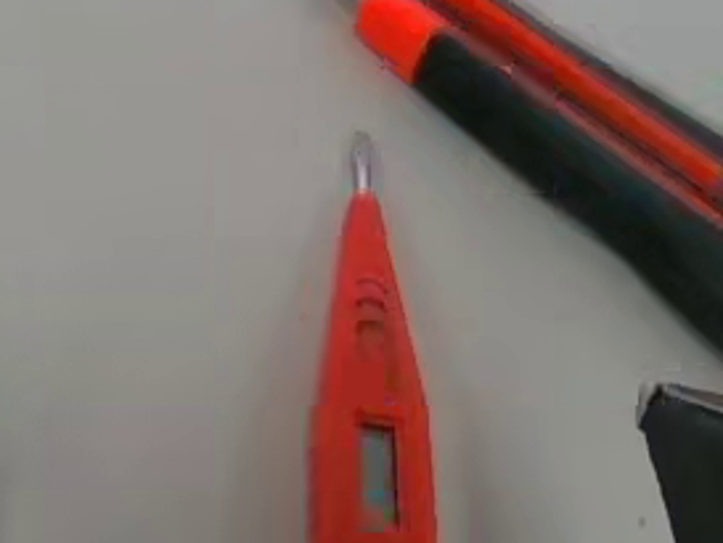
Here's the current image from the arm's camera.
The vector from the all-orange plastic screwdriver at pixel (377,493) to the surface at (475,218) has a length of 73 millimeters.
Relative to the camera, the surface at (454,170) sits at a depth of 205 millimeters.
The picture puts the all-orange plastic screwdriver at pixel (377,493) at a depth of 140 millimeters.
By my estimate, the surface at (247,512) is 141 millimeters from the camera.
From the viewpoint of this photo, the surface at (456,46) is 215 millimeters away.
Given the surface at (440,170) and the surface at (372,515), the farther one from the lens is the surface at (440,170).
The range from the camera to the surface at (475,218) is 199 millimeters.
The camera depth at the surface at (517,91) is 212 millimeters.
